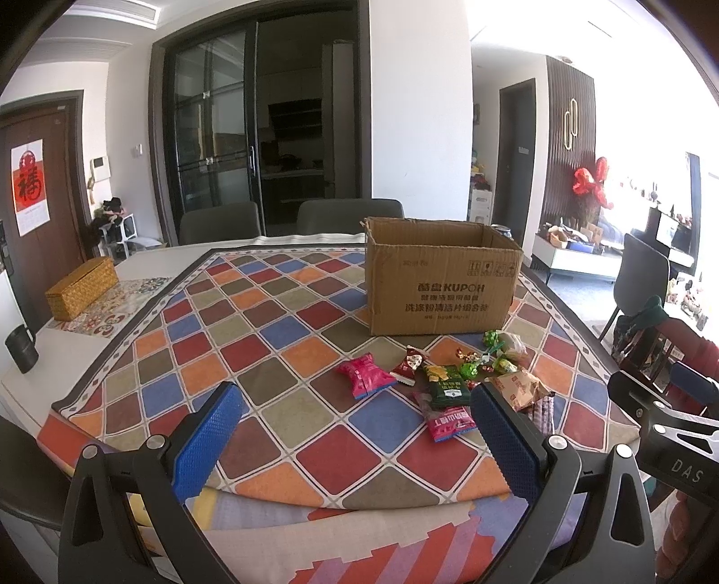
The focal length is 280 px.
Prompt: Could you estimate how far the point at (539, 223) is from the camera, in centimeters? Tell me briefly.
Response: The point at (539, 223) sits about 223.7 cm away.

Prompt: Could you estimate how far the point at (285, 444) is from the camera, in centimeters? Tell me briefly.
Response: The point at (285, 444) sits about 26.7 cm away.

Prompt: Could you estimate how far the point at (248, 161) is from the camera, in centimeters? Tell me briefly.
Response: The point at (248, 161) sits about 150.5 cm away.

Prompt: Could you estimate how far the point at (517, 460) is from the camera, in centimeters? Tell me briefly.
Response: The point at (517, 460) sits about 6.3 cm away.

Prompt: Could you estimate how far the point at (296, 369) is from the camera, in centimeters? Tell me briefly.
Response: The point at (296, 369) sits about 37.1 cm away.

